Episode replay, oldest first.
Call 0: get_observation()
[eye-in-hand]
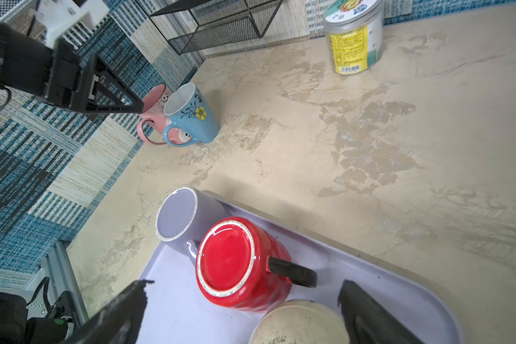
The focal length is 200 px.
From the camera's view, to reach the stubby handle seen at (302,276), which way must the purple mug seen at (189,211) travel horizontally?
Right.
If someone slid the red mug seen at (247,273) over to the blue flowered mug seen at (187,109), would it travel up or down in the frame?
Up.
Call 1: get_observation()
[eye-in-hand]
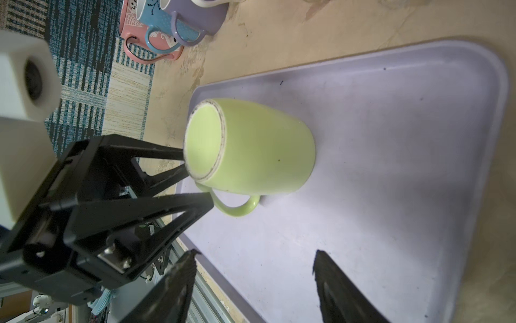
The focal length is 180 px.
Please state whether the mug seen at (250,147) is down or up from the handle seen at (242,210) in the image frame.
Up.
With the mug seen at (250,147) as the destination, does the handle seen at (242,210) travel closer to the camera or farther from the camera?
Closer.
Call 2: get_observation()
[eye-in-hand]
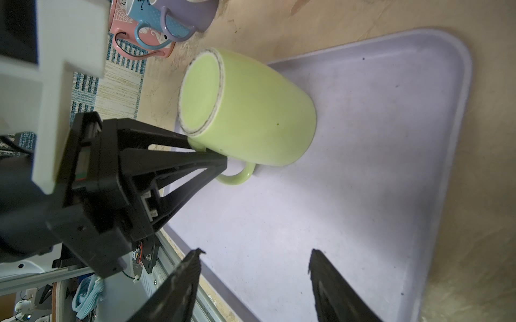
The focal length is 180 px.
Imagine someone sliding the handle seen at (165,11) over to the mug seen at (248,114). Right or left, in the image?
Right.
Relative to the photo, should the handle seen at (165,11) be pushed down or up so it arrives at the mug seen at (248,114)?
Down.
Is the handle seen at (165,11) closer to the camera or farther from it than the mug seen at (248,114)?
Farther.
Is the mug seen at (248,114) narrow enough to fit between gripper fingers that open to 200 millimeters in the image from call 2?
Yes.
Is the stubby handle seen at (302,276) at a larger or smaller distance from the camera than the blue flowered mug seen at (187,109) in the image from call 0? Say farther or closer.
Closer.
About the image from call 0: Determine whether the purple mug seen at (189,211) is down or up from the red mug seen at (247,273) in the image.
Up.
